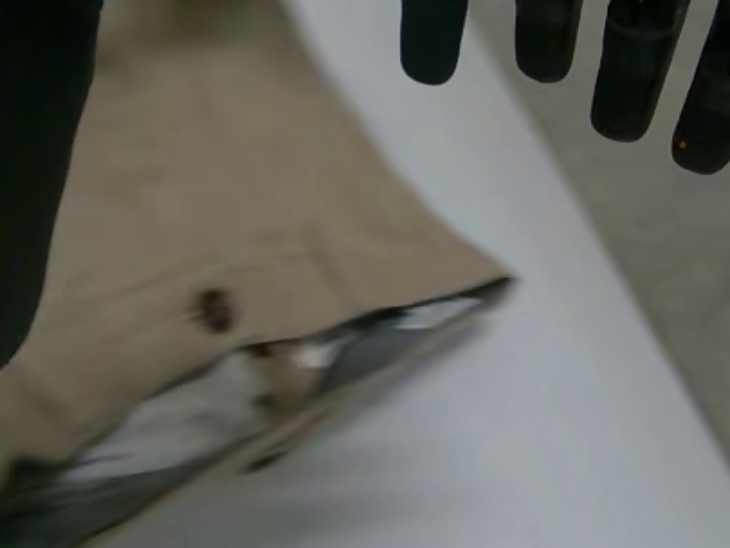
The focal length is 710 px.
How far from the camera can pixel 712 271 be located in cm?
65.6

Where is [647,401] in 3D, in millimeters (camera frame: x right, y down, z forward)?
(239, 107, 579)

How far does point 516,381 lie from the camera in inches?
17.75

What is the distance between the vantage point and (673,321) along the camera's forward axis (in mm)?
677

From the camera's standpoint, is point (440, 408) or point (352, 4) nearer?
point (440, 408)

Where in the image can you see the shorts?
[199,210]

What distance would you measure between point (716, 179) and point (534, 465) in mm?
406

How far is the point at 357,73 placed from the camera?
0.594m

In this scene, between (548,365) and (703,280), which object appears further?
(703,280)

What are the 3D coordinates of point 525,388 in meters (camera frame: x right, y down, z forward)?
(0.104, 0.074, 0.452)

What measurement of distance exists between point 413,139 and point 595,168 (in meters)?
0.275

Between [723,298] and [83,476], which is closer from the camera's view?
[83,476]

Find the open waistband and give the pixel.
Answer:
(181, 426)

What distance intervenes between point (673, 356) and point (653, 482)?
0.209 meters

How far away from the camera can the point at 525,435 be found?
0.419 metres

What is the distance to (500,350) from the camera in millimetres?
460

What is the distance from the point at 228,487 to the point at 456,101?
523 mm

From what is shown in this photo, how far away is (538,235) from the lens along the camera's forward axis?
636 mm

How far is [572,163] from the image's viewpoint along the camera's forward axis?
0.787m
